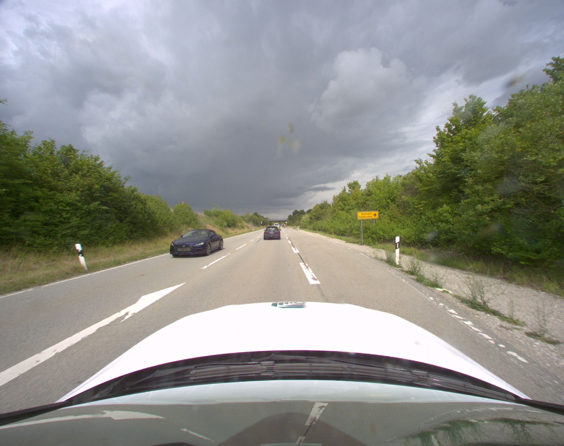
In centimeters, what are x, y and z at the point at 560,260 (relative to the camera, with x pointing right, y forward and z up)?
(704, 540, -98)

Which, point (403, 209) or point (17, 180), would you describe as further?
point (403, 209)

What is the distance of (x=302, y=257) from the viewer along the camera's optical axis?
9.66 meters

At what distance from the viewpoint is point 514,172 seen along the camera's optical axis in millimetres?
5953

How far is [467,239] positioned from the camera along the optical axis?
8.32 metres

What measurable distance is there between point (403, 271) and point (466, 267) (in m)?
3.11

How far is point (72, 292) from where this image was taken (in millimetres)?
5120

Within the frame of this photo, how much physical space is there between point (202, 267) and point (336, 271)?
4.83 meters

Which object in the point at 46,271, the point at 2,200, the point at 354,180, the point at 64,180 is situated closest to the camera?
the point at 46,271

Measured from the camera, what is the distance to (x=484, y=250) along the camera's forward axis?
7.74 metres

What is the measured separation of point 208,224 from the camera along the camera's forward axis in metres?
38.4

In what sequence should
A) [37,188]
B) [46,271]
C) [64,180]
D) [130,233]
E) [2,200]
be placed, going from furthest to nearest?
[130,233] > [64,180] > [37,188] > [2,200] > [46,271]

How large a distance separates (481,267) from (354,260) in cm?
408

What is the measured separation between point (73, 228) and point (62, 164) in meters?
3.68

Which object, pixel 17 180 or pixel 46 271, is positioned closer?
pixel 46 271

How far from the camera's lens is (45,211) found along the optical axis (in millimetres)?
10084

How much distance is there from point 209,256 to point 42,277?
5612 mm

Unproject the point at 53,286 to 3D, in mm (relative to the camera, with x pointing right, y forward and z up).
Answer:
(-6364, 5788, -1751)

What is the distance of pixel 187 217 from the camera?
2935 cm

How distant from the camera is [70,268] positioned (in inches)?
325

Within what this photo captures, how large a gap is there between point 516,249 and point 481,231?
182 cm

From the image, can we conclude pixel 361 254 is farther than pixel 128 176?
No

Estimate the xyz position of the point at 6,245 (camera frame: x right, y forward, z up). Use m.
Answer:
(-11.72, 8.86, -1.00)
